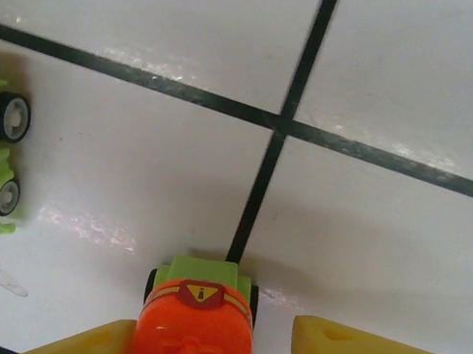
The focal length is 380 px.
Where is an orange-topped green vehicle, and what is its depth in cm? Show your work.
Pixel: (193, 353)
Opposite edges: (133, 339), (252, 343)
Apparent size = √((252 - 133)² + (343 - 339)²) = 119 px
Physical size ≈ 2.5 cm
Distance = focal length · physical size / apparent size = 380 · 2.5 / 119 = 8.0 cm
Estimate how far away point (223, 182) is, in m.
0.102
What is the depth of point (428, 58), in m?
0.088
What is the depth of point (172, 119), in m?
0.099
